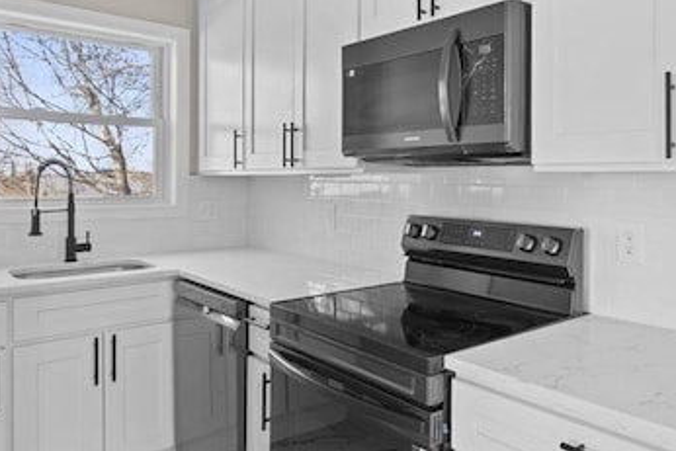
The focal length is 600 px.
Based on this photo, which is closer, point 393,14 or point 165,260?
point 393,14

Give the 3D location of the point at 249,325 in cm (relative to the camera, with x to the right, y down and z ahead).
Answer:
(-31, 36, 231)

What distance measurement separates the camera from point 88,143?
336cm

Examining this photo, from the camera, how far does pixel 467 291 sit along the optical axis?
2.06m

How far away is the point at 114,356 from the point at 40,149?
3.85 feet

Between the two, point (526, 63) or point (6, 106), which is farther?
point (6, 106)

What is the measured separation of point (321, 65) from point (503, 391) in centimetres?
155

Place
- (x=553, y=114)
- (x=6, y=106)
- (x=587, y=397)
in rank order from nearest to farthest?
(x=587, y=397)
(x=553, y=114)
(x=6, y=106)

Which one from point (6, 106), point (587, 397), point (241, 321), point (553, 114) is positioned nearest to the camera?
point (587, 397)

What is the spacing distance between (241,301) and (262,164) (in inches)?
30.1

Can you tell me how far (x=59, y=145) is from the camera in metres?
3.27

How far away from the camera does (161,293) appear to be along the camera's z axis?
2859mm

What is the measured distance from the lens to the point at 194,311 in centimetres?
268

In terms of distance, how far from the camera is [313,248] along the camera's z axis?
3.11 metres

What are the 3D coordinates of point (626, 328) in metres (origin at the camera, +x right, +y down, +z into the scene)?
(0.80, 0.29, 1.58)

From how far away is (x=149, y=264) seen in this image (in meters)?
3.15

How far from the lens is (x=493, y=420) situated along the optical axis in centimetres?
129

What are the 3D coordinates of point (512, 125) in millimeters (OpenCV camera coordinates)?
(473, -269, 1539)

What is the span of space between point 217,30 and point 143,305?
1470 millimetres

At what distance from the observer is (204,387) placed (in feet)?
8.60

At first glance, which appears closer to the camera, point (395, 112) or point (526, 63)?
point (526, 63)

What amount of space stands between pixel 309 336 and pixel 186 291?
3.59ft

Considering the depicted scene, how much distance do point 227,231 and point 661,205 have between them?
8.64 feet
